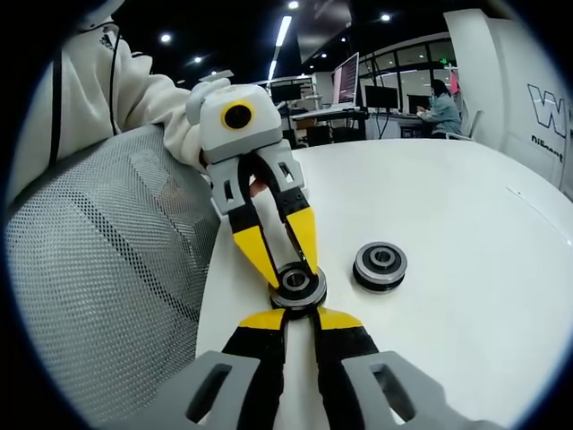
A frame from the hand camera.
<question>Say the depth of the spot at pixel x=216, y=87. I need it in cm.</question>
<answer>Looks like 14.1 centimeters.</answer>
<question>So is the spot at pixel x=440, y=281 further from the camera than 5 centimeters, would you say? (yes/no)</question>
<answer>Yes</answer>
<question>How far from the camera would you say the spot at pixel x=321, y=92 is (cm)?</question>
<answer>Roughly 409.6 centimeters from the viewpoint.</answer>
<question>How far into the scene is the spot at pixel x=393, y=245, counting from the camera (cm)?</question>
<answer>Somewhere near 14.0 centimeters.</answer>
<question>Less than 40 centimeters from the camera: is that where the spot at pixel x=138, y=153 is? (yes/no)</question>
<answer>Yes</answer>
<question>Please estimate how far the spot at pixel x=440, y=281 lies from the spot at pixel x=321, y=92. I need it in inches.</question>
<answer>Close to 206.4 inches.</answer>
